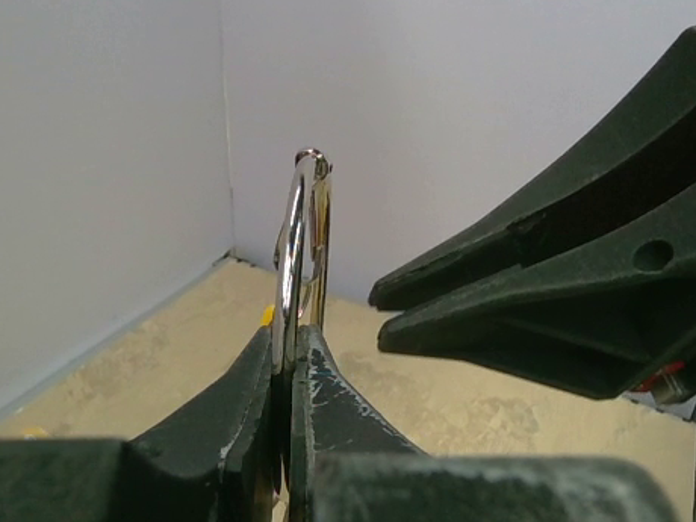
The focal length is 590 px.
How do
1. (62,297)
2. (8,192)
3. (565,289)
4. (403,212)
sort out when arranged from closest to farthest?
(565,289) < (8,192) < (62,297) < (403,212)

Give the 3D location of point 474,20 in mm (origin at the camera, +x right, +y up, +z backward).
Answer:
(149, 284, -690)

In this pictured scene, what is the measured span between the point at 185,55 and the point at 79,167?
9.02 inches

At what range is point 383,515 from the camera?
33mm

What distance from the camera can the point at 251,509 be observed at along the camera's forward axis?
0.072 metres

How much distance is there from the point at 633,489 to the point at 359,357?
30.49 inches

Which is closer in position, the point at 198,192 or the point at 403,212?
the point at 403,212

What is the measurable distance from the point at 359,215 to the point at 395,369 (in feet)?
0.795

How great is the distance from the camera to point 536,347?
0.633 ft

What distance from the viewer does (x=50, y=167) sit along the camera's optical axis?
68.0cm

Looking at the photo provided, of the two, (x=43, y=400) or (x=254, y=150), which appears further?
(x=254, y=150)

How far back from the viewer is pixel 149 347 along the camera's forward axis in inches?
31.43

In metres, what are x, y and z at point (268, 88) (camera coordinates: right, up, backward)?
(-0.120, 0.260, -0.875)

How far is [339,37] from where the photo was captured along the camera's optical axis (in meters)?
0.782

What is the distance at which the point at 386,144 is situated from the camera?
0.817 meters

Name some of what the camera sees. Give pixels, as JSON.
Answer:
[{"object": "keyring", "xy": [301, 236]}]

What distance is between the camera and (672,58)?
160mm

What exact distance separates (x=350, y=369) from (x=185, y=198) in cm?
37.2
